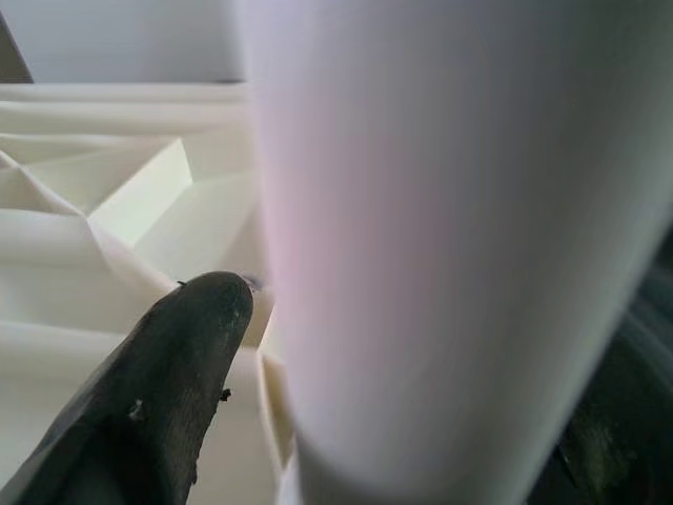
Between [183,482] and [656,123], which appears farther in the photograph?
[183,482]

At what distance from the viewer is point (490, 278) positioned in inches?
1.63

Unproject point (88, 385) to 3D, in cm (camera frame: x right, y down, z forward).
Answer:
(-3.6, 2.0, 6.1)

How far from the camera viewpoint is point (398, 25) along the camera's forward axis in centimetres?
3.5

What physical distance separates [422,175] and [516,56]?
0.012 metres

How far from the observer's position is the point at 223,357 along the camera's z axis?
82mm

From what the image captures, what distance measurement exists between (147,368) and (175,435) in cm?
1.1

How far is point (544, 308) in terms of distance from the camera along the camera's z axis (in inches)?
1.77

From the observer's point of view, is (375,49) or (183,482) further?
(183,482)

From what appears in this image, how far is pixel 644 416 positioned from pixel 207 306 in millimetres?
68

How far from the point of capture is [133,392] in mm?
58

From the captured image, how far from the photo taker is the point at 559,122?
36 millimetres

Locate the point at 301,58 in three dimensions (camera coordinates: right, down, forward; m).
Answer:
(-0.004, -0.020, 0.045)

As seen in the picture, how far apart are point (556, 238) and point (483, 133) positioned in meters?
0.014

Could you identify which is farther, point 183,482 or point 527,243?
point 183,482

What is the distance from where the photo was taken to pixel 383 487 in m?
0.057

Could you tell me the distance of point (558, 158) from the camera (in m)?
0.038

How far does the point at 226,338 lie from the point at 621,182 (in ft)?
0.230

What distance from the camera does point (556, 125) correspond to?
3.6 cm

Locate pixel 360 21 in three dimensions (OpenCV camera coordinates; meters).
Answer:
(0.002, -0.020, 0.037)
